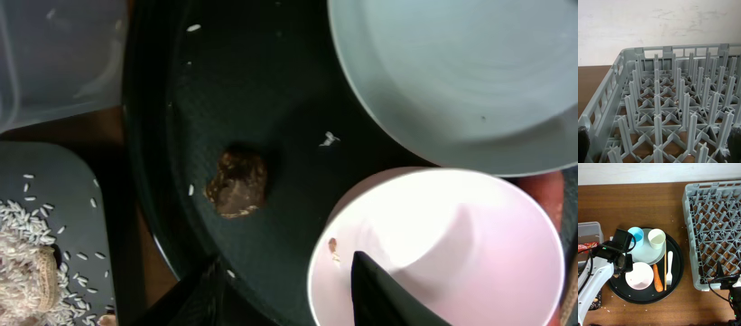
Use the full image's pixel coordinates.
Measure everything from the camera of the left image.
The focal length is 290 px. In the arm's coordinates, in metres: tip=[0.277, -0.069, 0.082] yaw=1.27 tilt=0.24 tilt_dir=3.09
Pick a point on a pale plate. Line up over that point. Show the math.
Pale plate: pixel (461, 81)
Spot straight below the gripper: (296, 186)
Offset right in the picture ≈ 0.090 m
Offset up in the picture ≈ 0.064 m
Picture right, in the arm's axes = (cos(yaw), sin(yaw)) = (cos(1.27), sin(1.27)) = (0.296, 0.955)
Picture up, in the arm's axes = (-sin(yaw), cos(yaw)) = (-0.955, 0.296)
Move = offset right × picture right + offset up × picture up = 0.090 × (0.296, 0.955) + 0.064 × (-0.955, 0.296) = (-0.034, 0.105) m
New position = tip + move = (0.277, -0.069) + (-0.034, 0.105) = (0.243, 0.036) m
Length of the move = √((-0.034)² + 0.105²) = 0.110 m
Lined up before moving (within 0.02 m)? 0.110 ≥ 0.02, so no
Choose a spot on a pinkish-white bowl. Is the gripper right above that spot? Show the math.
Pinkish-white bowl: pixel (452, 253)
Spot straight below the gripper: (296, 186)
Offset right in the picture ≈ 0.095 m
Offset up in the picture ≈ -0.036 m
Picture right, in the arm's axes = (cos(yaw), sin(yaw)) = (cos(1.27), sin(1.27)) = (0.296, 0.955)
Picture up, in the arm's axes = (-sin(yaw), cos(yaw)) = (-0.955, 0.296)
Move = offset right × picture right + offset up × picture up = 0.095 × (0.296, 0.955) + (-0.036) × (-0.955, 0.296) = (0.062, 0.080) m
New position = tip + move = (0.277, -0.069) + (0.062, 0.080) = (0.339, 0.011) m
Length of the move = √(0.062² + 0.080²) = 0.101 m
Lined up (within 0.02 m)? 0.101 ≥ 0.02, so no
